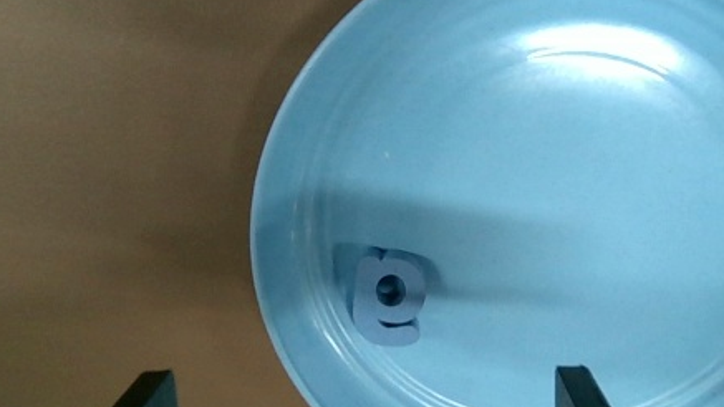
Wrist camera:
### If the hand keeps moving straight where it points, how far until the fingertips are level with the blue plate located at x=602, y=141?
Approx. 1.7 inches

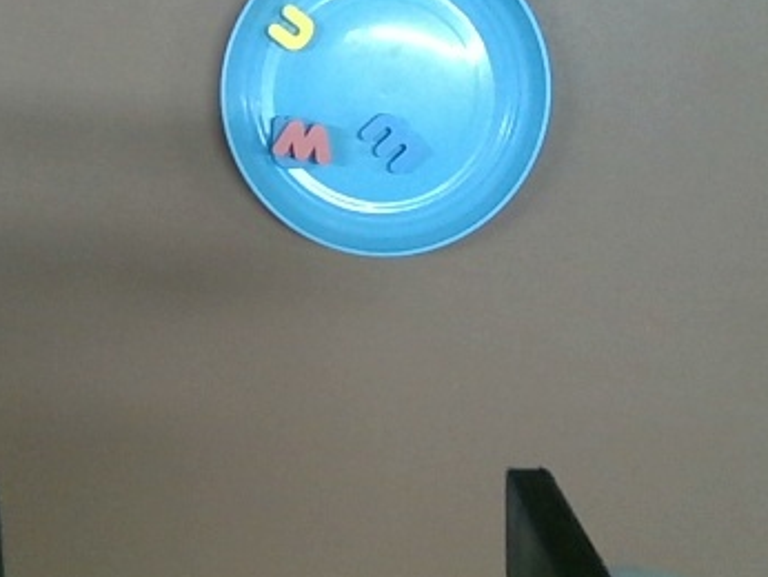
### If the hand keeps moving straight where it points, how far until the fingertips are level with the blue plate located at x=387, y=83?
Approx. 14.8 inches

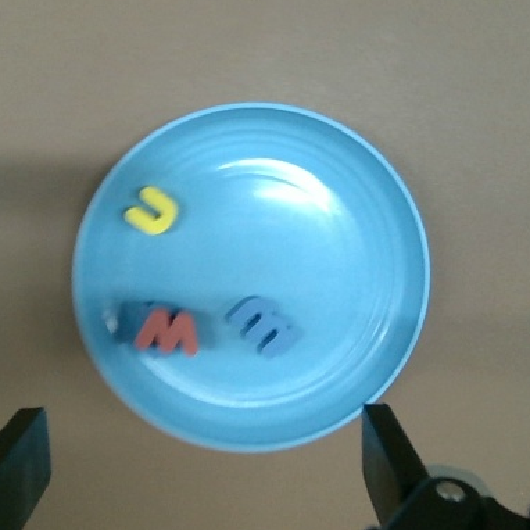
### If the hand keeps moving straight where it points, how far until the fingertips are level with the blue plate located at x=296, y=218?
Approx. 5.9 inches

